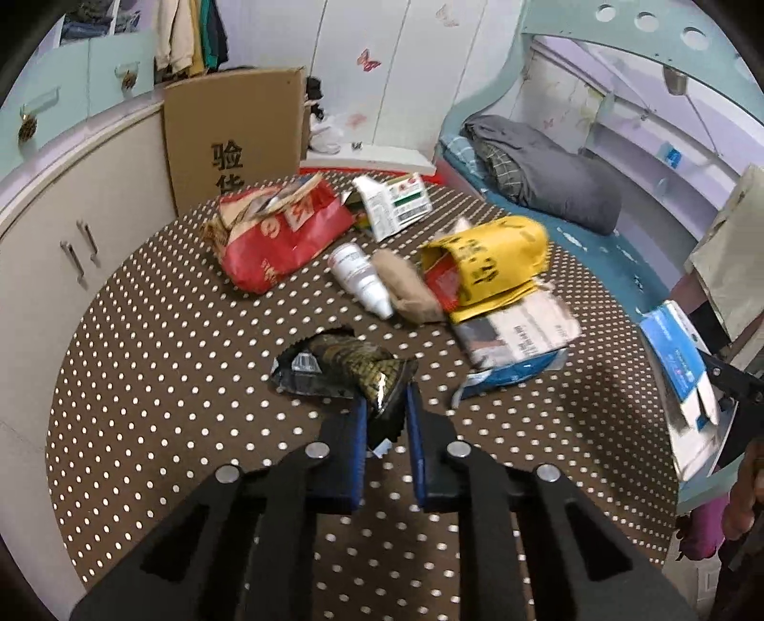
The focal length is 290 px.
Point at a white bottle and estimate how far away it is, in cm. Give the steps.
Position in the image: (361, 280)
Edge pixels: (339, 246), (384, 319)
Span in pixels = sqrt((384 - 339)**2 + (319 - 246)**2) = 86 px
Physical span ~ 6.0 cm
Depth = focal length * physical span / span in pixels = 290 * 6.0 / 86 = 20.2 cm
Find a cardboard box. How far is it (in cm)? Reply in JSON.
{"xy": [234, 139], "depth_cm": 68.9}
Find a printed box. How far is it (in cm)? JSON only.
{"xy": [397, 206], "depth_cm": 26.1}
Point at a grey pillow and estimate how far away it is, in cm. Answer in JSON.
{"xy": [540, 182], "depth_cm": 106.6}
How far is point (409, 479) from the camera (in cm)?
13.4
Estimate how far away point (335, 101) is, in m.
1.208
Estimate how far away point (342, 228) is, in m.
0.243
